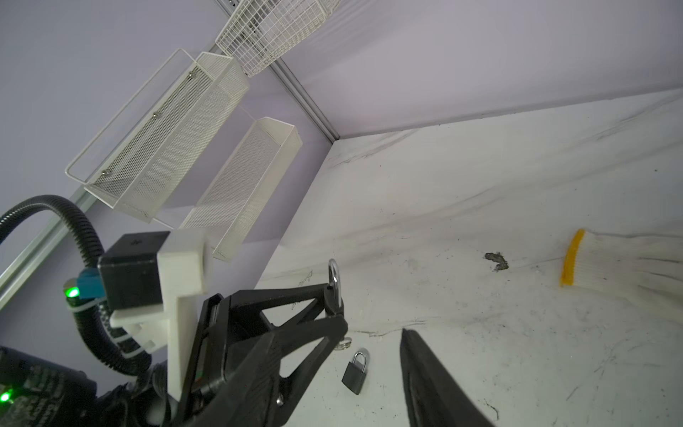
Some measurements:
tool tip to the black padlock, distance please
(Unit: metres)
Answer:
0.325
